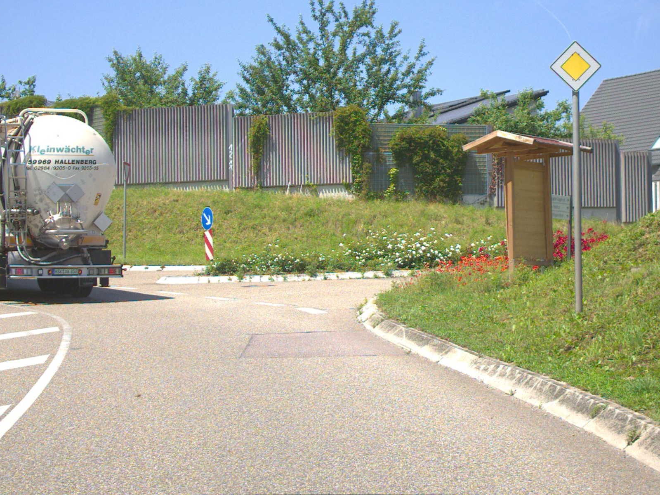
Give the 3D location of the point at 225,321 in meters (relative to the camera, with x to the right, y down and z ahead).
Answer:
(-1.56, 1.09, 21.05)

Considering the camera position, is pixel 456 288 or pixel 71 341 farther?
pixel 456 288

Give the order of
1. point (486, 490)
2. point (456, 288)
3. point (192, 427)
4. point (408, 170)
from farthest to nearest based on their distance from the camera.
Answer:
1. point (408, 170)
2. point (456, 288)
3. point (192, 427)
4. point (486, 490)

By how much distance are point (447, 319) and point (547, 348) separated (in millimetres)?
3746

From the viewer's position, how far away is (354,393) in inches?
495

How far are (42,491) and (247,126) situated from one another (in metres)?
45.9

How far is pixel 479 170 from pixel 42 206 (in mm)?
27859

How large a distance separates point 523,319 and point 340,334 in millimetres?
2479

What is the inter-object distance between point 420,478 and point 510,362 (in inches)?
213

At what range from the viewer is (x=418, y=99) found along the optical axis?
57.7 meters

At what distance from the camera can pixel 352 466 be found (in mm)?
8729

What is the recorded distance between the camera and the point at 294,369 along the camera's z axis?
1469 cm

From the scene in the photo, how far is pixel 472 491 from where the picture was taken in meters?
8.04

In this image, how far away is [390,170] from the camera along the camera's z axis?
171 ft

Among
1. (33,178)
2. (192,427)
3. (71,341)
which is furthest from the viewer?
(33,178)

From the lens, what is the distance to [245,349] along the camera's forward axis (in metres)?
16.9

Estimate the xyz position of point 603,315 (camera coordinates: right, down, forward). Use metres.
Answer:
(2.96, 0.73, 15.29)

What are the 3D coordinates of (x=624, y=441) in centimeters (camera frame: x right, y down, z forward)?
(193, 126, 924)

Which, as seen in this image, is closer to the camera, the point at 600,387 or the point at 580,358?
the point at 600,387

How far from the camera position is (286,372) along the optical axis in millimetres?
14330

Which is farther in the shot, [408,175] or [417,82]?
[417,82]

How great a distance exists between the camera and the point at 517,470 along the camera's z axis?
8532mm

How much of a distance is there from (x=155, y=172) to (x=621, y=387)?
44.9m
